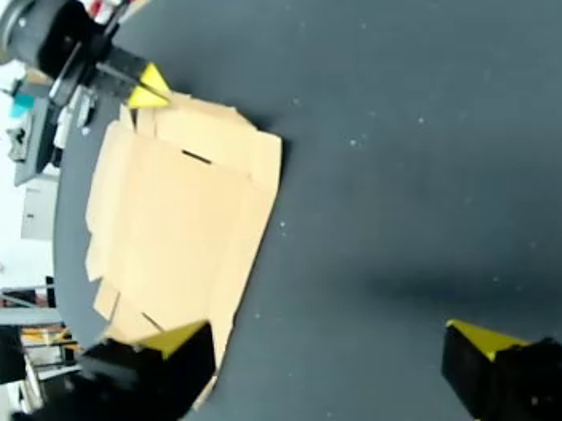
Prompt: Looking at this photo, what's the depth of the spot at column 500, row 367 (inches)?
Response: 2.4 in.

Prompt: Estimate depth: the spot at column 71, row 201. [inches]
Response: 25.0 in.

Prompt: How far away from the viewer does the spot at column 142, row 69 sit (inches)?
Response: 11.2 in.

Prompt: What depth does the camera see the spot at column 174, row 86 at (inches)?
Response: 15.7 in.

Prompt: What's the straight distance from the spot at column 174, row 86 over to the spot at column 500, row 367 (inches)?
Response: 17.1 in.

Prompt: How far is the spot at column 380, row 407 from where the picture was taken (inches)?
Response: 7.7 in.

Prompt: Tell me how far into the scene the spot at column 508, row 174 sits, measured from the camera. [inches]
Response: 6.4 in.

